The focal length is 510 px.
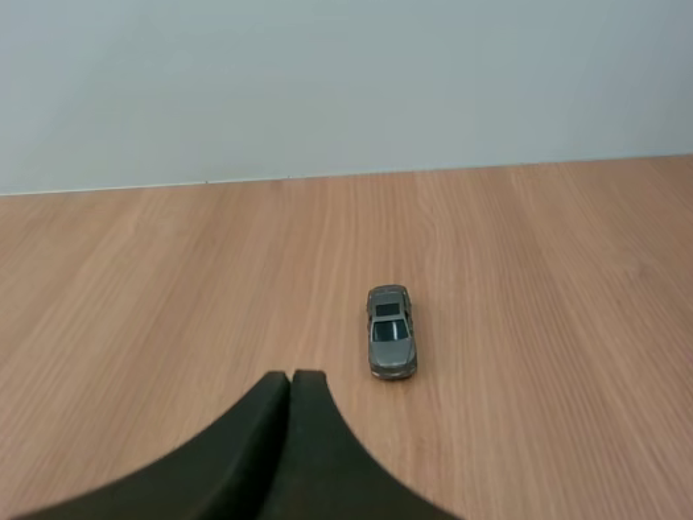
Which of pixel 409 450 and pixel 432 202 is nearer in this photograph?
pixel 409 450

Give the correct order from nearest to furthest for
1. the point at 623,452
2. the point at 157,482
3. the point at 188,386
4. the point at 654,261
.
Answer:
the point at 157,482 → the point at 623,452 → the point at 188,386 → the point at 654,261

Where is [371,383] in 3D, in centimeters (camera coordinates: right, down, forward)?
(1.4, 6.7, 27.9)

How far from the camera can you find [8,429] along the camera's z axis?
0.28 m

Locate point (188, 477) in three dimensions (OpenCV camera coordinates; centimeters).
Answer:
(-2.0, 2.8, 6.5)

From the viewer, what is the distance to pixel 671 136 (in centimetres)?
44.6

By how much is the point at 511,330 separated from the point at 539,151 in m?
0.23

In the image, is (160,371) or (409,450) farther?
(160,371)

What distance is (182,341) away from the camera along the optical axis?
320 mm

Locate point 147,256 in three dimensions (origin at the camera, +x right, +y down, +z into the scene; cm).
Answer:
(-15.6, -0.3, 40.0)

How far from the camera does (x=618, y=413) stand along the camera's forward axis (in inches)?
9.77

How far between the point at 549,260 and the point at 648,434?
0.14 meters

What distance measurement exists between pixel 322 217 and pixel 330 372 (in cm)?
16.5

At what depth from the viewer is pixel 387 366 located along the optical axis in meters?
0.27

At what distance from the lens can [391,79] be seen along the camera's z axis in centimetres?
43.2

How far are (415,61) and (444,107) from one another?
0.05m

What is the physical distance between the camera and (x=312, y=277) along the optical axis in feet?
1.18

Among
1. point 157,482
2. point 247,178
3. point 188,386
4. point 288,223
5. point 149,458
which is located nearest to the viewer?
point 157,482

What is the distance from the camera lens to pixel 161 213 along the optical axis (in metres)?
0.46

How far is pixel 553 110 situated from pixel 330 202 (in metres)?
0.21

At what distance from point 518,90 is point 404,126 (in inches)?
3.96

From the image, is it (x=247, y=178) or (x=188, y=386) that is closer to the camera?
(x=188, y=386)

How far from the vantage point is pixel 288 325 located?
32.2cm
